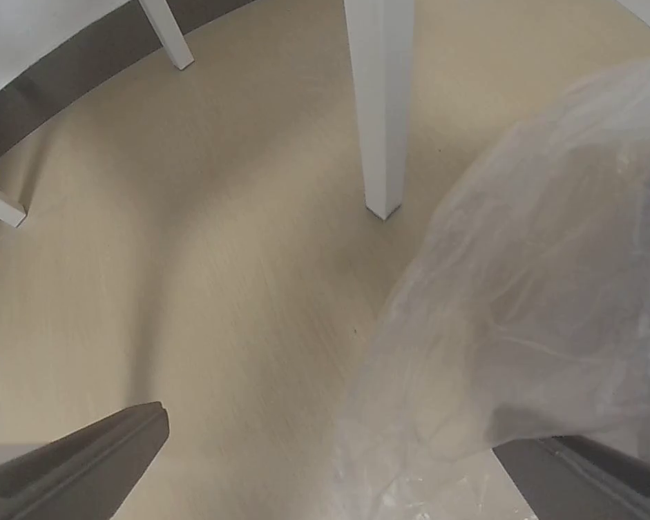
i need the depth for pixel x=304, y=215 348 millimeters
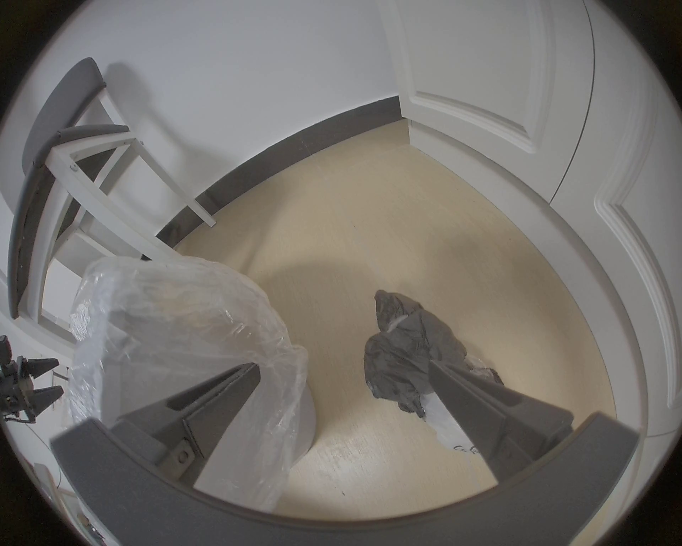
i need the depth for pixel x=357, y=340 247 millimeters
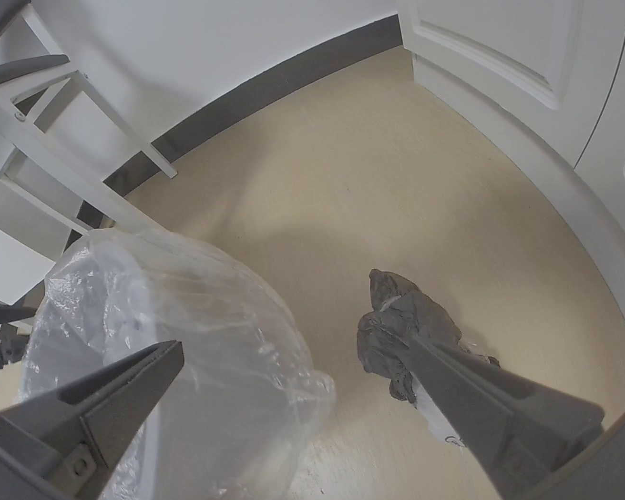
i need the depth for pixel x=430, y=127 400 millimeters
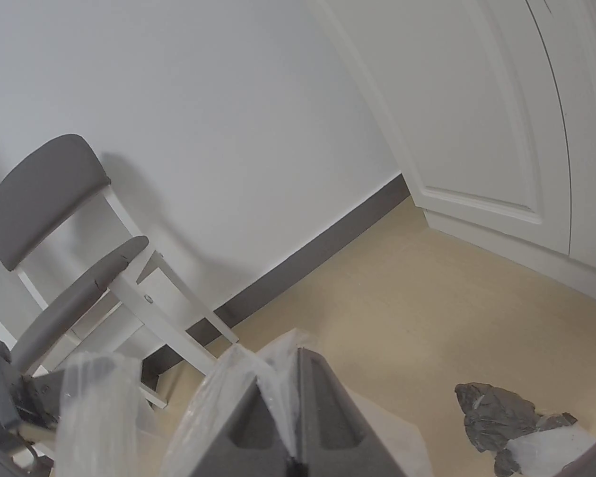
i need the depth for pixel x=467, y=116 307 millimeters
